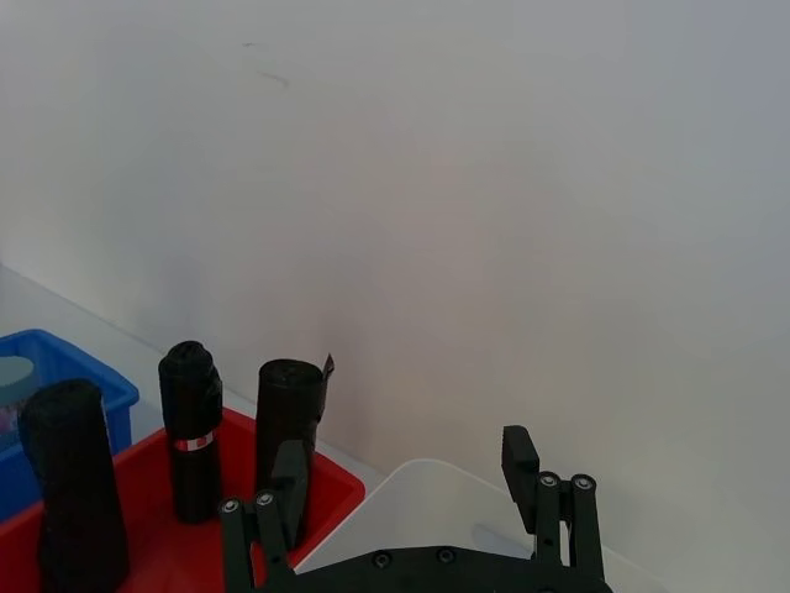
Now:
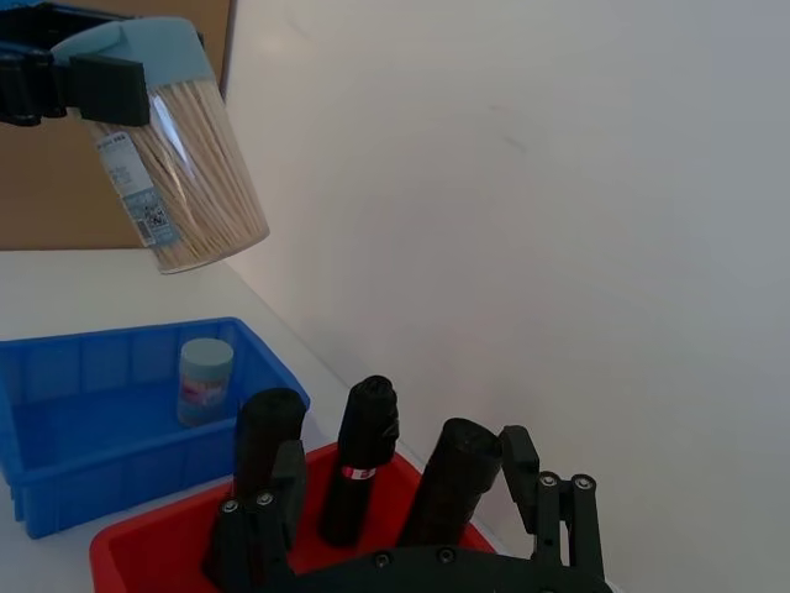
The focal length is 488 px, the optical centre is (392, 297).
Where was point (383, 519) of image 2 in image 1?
[244, 481]
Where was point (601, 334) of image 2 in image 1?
[397, 246]
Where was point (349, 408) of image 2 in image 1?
[163, 381]
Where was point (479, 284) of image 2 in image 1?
[282, 229]
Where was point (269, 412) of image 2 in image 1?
[55, 407]
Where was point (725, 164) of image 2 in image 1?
[453, 63]
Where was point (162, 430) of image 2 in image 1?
out of view
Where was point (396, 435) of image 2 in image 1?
[219, 392]
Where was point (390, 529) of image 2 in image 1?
[253, 487]
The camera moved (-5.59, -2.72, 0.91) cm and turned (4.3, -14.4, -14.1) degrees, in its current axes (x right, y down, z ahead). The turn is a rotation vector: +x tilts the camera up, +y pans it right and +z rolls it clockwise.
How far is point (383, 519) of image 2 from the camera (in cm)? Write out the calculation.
Match in image 1: (244, 481)
Lens distortion: small
With the camera's turn undone = (244, 481) rotated by (-4.3, 14.4, 14.1) degrees = (324, 486)
Shift in x = 324 - 383 = -59 px
Pixels from centre = 324 - 392 = -68 px
Depth = (focal length * move right - pixels from centre * move ahead) / shift = (488 * (-5.59) - (-68) * 0.91) / (-59) = (-2727.92 - (-61.88)) / (-59) = -2666.04 / (-59) = 45.2 cm
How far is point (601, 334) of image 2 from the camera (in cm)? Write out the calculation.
Match in image 1: (397, 246)
Lens distortion: small
With the camera's turn undone = (397, 246) rotated by (-4.3, 14.4, 14.1) degrees = (529, 300)
Shift in x = 529 - 601 = -72 px
Pixels from centre = 529 - 392 = 137 px
Depth = (focal length * move right - pixels from centre * move ahead) / shift = (488 * (-5.59) - 137 * 0.91) / (-72) = (-2727.92 - 124.67) / (-72) = -2852.59 / (-72) = 39.6 cm
